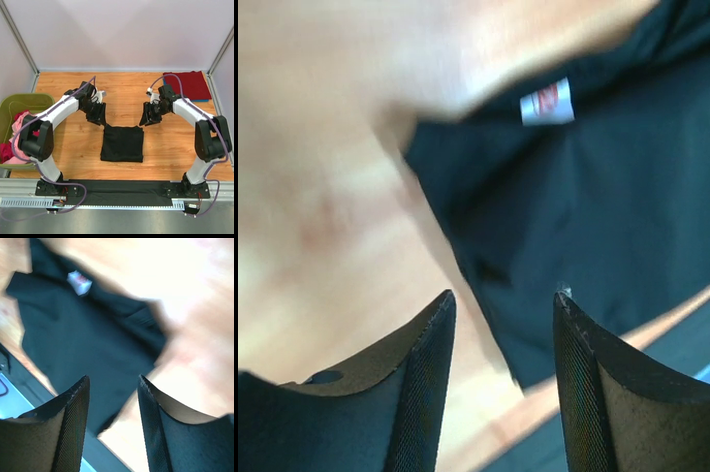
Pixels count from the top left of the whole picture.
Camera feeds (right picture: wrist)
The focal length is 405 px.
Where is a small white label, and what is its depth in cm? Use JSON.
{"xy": [546, 102], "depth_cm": 21.2}
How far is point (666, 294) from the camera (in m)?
0.278
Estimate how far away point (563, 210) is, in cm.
21.4
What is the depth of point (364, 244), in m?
0.205
